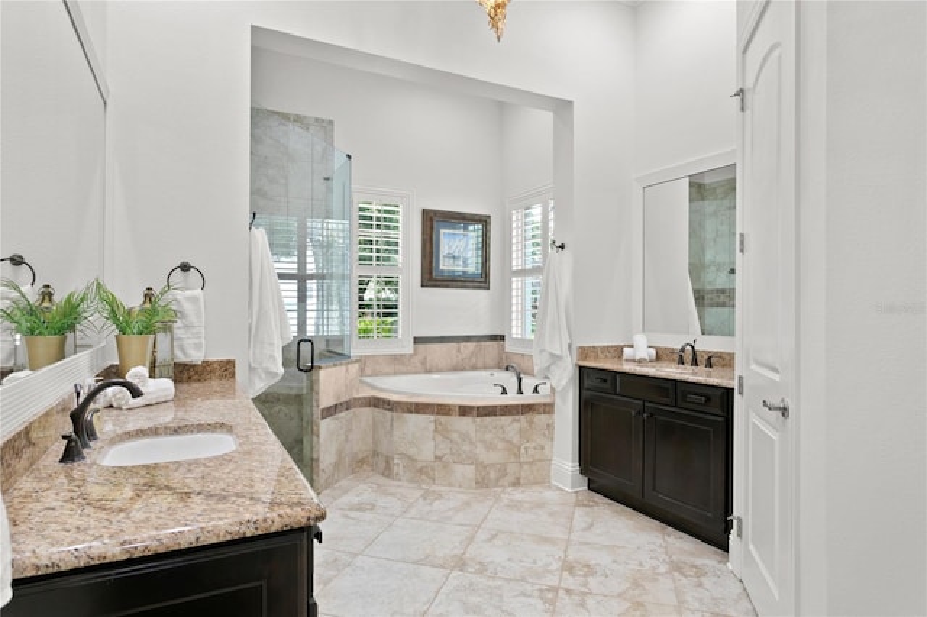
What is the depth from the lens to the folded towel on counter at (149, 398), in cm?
193.6
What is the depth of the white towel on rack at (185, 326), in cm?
241.6
